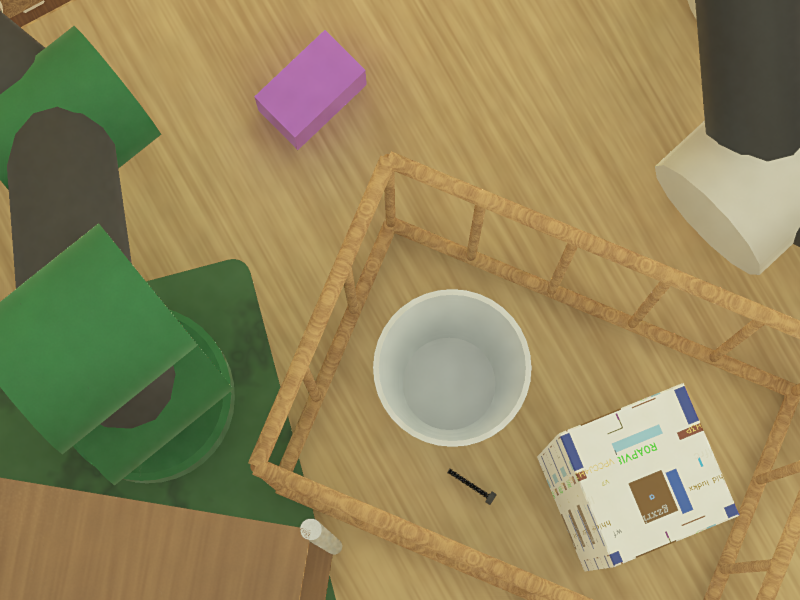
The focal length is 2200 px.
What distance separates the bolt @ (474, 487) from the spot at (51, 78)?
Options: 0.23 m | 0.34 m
0.34 m
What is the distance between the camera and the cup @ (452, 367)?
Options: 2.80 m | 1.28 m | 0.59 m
1.28 m
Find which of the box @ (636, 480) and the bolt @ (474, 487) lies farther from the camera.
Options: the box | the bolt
the bolt
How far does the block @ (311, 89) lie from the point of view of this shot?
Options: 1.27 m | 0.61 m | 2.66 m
1.27 m
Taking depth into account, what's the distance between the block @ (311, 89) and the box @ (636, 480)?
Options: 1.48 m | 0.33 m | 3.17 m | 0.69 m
0.33 m
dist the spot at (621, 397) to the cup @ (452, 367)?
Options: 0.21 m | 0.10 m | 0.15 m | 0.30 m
0.10 m
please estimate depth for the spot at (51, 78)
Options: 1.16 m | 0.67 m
1.16 m
